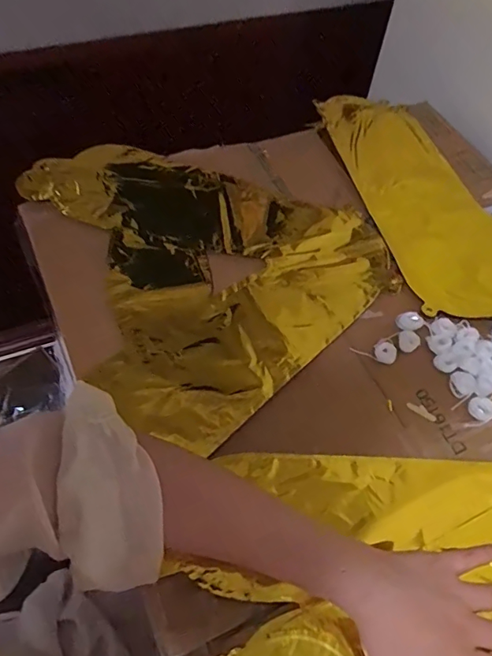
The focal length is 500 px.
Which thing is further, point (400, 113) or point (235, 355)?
point (400, 113)

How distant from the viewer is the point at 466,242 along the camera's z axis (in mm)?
562

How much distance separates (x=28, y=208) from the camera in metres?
0.576

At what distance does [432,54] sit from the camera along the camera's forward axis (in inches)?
36.51

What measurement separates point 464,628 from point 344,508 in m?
0.109

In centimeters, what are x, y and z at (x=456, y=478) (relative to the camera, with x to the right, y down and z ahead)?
(17.7, 12.6, 41.7)

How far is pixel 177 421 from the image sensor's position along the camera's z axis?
0.423 metres

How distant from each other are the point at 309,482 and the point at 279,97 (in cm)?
89.5

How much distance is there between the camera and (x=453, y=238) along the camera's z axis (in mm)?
566

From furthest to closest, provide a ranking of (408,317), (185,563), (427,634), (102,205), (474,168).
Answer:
(474,168) > (102,205) > (408,317) > (185,563) > (427,634)

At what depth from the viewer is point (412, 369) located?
0.466 meters

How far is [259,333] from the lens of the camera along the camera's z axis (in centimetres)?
47.0

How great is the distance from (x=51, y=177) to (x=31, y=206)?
4.1cm

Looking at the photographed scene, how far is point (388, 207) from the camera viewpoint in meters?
0.581

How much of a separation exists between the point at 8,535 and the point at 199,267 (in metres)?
0.303

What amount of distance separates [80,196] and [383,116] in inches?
16.70

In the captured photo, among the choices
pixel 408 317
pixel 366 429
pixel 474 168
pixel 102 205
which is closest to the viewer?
pixel 366 429

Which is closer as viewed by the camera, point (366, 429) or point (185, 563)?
point (185, 563)

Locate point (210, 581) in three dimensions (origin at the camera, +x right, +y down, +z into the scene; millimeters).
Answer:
(-26, 185, 363)

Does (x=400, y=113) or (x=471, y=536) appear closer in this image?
(x=471, y=536)

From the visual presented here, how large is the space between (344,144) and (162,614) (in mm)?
570

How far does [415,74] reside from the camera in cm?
94.7

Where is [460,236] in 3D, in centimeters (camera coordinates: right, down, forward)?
(24.5, -10.4, 56.7)
